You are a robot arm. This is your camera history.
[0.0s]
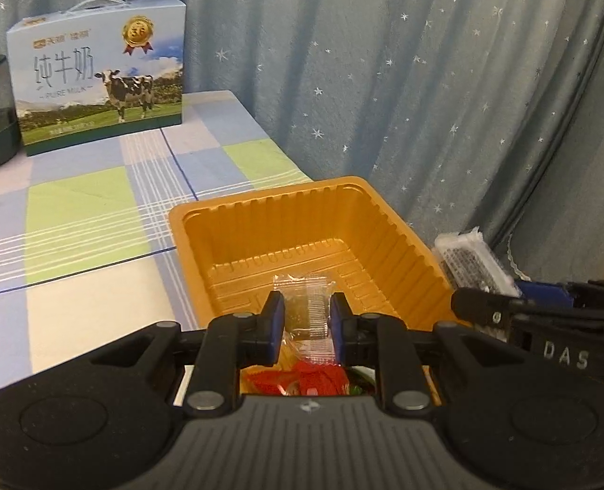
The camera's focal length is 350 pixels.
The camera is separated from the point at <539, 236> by 94.7 cm.
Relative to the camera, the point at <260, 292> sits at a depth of 33.5 cm.
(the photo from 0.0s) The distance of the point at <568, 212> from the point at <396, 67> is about 66.4 cm.
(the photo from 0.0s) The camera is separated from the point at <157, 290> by 31.5 cm.
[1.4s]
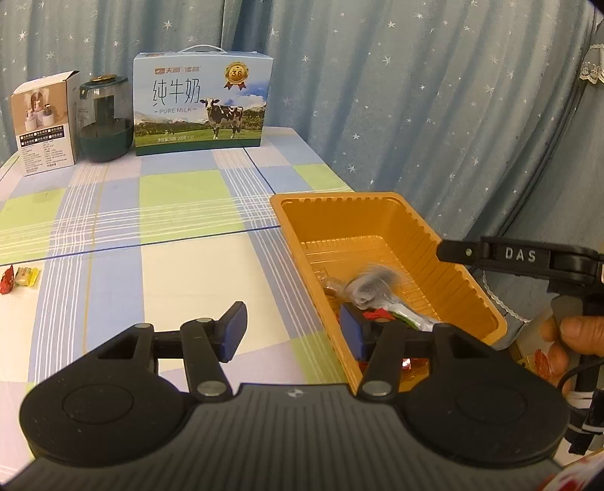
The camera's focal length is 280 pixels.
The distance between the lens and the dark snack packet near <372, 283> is 31.3 cm.
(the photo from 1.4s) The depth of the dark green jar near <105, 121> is 41.7 cm.
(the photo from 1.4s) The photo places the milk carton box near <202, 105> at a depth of 48.8 cm.
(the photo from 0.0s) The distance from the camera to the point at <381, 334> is 9.3 cm.
